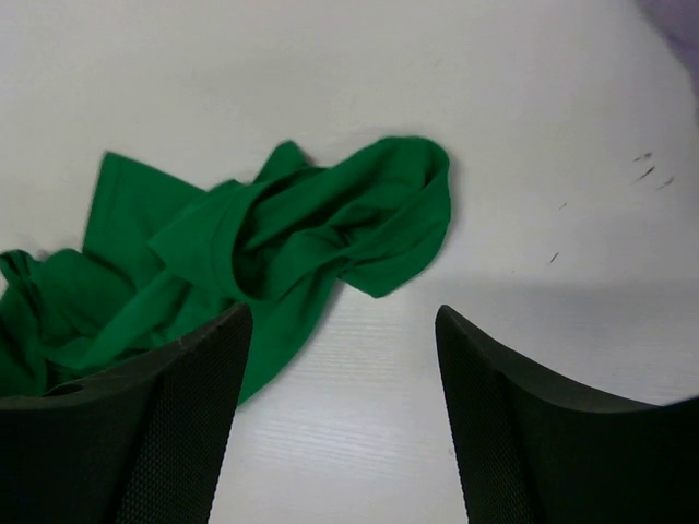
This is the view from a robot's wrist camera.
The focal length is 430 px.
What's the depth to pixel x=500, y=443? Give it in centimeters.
7.8 cm

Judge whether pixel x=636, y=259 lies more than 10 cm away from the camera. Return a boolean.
true

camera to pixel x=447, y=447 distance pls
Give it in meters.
0.317 m

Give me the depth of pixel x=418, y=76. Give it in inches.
12.6 in

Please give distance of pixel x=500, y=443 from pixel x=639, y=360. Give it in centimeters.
26.5 cm

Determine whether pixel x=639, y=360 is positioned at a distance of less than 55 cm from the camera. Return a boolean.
true

